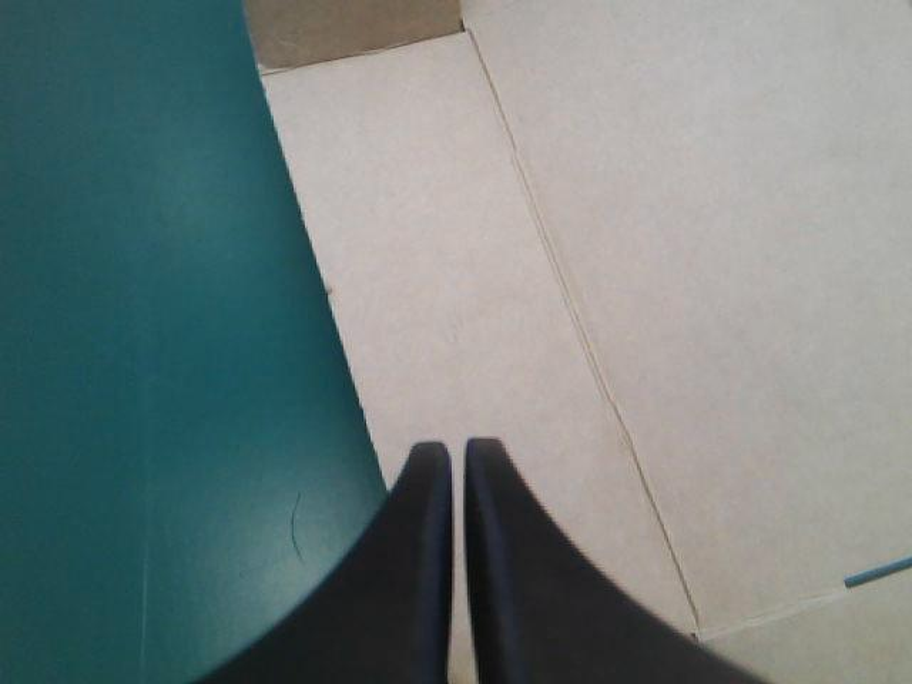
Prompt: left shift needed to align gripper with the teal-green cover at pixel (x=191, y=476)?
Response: Yes.

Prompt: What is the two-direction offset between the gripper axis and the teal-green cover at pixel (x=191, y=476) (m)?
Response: Left: 0.119 m, then down: 0.118 m.

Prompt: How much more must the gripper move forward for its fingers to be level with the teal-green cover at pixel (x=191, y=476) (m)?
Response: Roughly 0.179 m.

